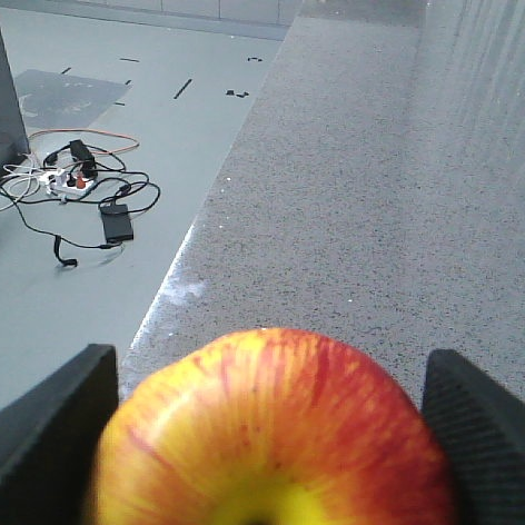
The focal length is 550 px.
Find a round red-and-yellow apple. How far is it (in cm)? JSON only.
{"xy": [277, 431], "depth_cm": 8.9}
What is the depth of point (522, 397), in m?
0.54
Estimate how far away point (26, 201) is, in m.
2.20
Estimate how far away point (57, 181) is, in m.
2.27
